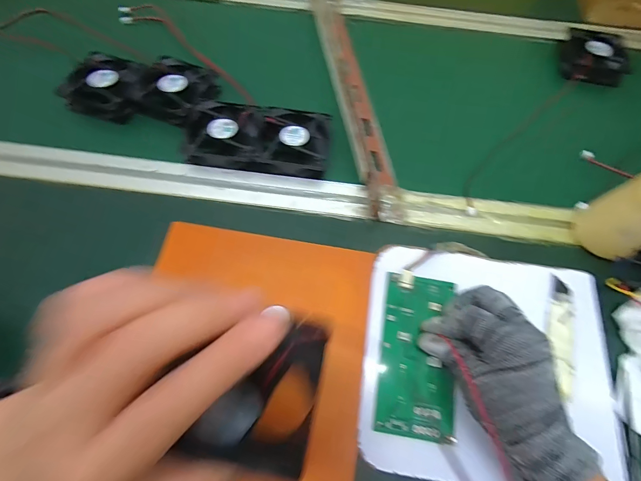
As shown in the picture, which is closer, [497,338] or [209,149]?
[497,338]

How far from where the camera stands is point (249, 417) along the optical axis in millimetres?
148

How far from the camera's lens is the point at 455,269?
321 mm

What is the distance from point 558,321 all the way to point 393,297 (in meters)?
0.150

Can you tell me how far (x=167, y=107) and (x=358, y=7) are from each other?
1.093ft

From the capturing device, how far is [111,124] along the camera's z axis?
0.406 meters

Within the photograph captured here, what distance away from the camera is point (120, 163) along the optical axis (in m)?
0.359

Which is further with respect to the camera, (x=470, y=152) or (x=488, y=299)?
(x=470, y=152)

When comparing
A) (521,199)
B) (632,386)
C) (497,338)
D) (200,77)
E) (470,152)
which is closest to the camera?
(497,338)

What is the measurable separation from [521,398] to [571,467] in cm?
4.9

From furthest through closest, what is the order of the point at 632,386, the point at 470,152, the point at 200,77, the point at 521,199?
the point at 470,152 > the point at 521,199 > the point at 200,77 > the point at 632,386

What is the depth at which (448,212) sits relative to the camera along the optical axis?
14.40 inches

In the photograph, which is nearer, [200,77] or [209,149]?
[209,149]

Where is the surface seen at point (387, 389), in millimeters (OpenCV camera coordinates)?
(56, 125, 279)

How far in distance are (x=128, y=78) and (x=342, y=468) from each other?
47.5cm

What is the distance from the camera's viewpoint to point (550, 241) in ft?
1.157

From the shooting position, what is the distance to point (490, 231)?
1.194 ft

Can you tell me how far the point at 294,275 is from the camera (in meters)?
0.329

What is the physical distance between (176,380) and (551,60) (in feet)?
1.975

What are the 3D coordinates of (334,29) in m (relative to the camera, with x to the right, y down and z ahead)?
(0.020, -0.299, 0.469)

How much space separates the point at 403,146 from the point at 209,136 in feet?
1.040

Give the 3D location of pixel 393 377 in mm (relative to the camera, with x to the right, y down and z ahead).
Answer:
(62, 117, 283)

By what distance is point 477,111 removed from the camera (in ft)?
1.706
